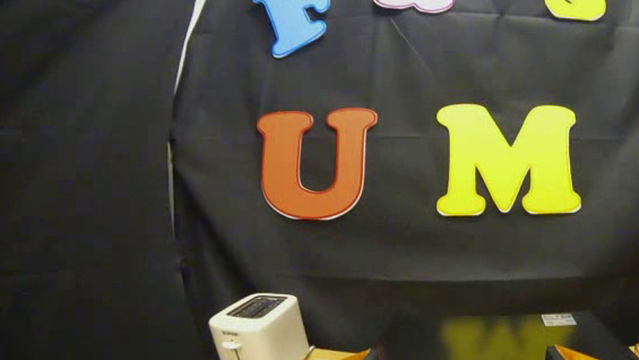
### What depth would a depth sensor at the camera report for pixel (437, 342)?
38.7 cm

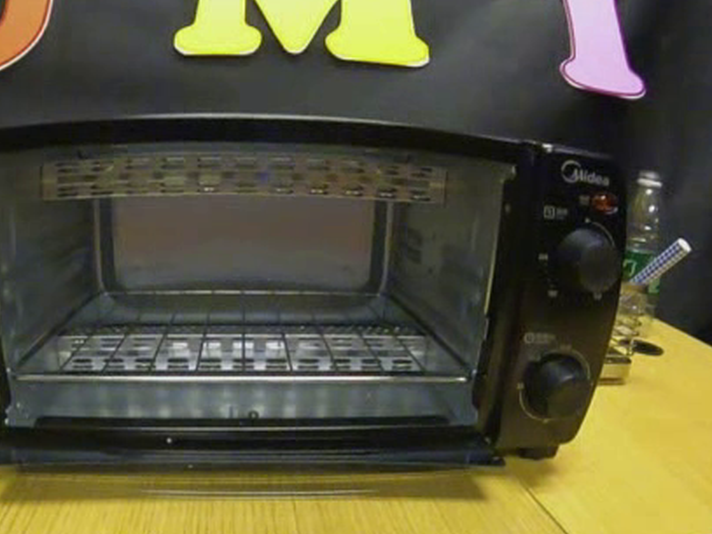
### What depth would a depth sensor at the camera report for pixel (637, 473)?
27.7 cm

